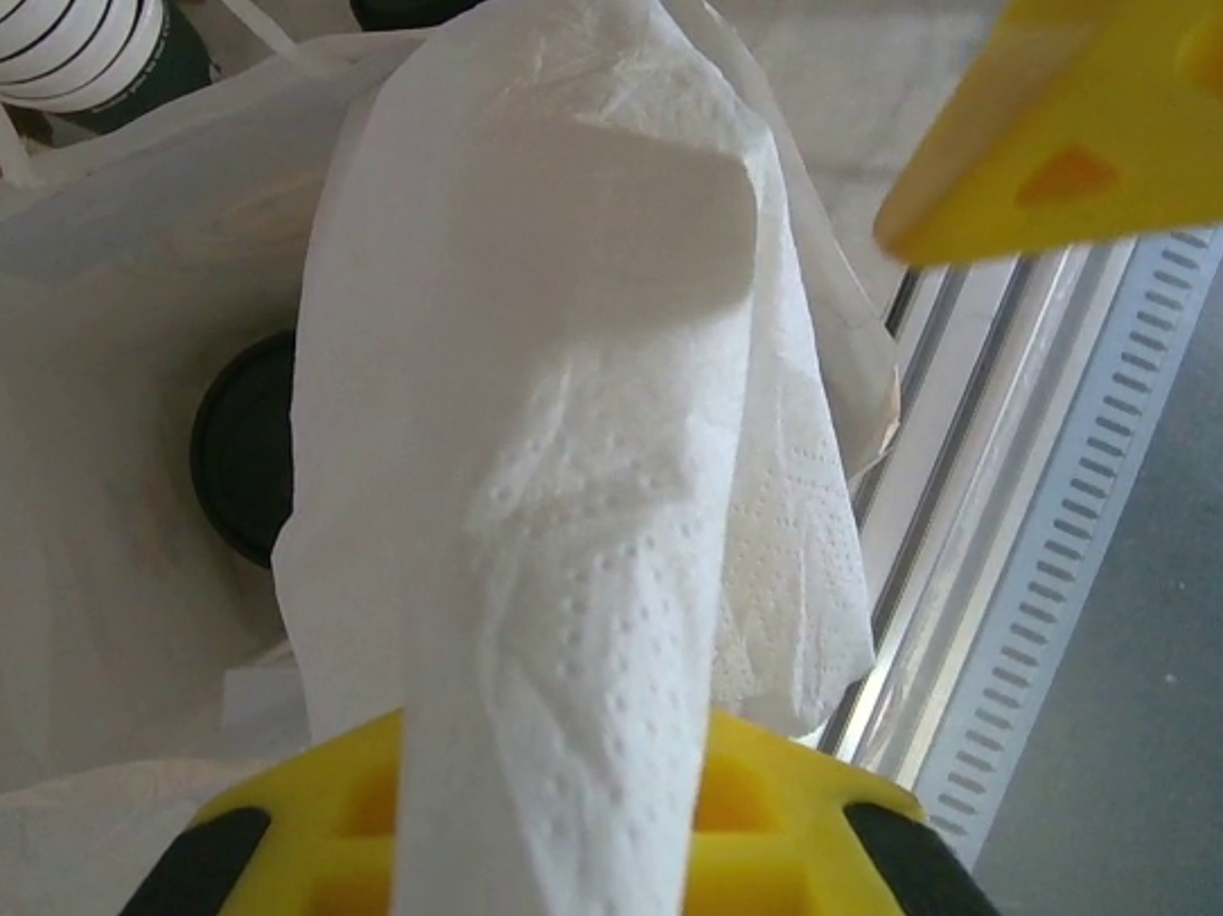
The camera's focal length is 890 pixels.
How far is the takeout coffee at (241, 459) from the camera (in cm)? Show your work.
Real size ≈ 6.9 cm
Edges: (240, 553), (243, 352)
Size in the image = √((243 − 240)² + (553 − 352)²) = 201 px
Depth = focal length × real size ÷ size in the image = 890 × 6.9 ÷ 201 = 30.6 cm
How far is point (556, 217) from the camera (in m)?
0.075
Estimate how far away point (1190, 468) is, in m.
0.426
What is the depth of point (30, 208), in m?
0.190
